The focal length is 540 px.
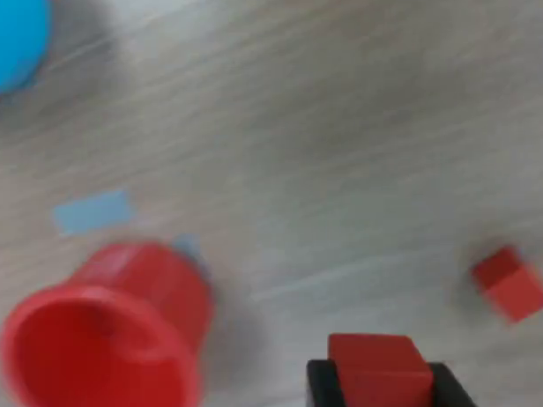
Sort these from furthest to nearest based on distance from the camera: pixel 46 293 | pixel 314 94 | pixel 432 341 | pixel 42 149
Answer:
1. pixel 432 341
2. pixel 42 149
3. pixel 314 94
4. pixel 46 293

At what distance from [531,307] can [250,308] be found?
0.481 ft

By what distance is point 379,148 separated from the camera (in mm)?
270

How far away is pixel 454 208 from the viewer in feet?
0.911

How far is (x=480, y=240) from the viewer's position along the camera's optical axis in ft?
0.928

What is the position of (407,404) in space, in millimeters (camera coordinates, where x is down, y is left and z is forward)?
(53, -36, 143)

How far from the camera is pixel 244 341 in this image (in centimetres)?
32.2

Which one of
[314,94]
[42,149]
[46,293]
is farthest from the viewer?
[42,149]

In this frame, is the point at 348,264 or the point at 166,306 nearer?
the point at 166,306

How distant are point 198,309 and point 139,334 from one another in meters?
0.066

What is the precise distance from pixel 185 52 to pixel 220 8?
0.027m

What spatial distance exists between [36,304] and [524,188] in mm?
237

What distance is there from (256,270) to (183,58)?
0.121m

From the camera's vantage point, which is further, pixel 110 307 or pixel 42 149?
pixel 110 307

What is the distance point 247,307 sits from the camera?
31.2cm

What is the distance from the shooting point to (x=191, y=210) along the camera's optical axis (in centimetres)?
29.3

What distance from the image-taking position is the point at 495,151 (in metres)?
0.265

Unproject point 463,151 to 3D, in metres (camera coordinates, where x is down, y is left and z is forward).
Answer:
(-0.026, -0.094, 0.267)

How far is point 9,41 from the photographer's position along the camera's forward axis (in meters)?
0.226

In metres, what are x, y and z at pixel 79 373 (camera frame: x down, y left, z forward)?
(0.094, 0.105, 0.298)

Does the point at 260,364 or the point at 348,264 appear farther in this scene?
the point at 260,364

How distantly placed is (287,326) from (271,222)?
0.219ft

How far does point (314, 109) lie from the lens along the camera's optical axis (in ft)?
0.874
